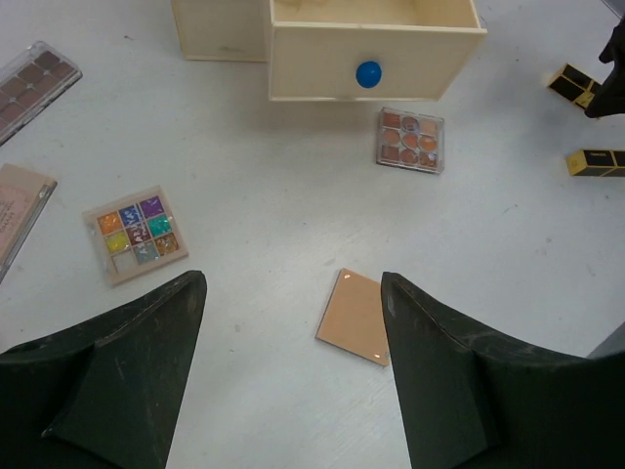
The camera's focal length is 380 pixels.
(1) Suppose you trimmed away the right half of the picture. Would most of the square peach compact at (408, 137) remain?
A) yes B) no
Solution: B) no
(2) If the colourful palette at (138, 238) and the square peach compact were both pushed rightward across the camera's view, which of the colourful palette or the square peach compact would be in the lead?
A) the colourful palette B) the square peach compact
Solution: B) the square peach compact
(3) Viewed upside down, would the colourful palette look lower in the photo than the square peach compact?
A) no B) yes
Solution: A) no
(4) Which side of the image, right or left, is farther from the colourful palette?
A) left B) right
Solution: B) right
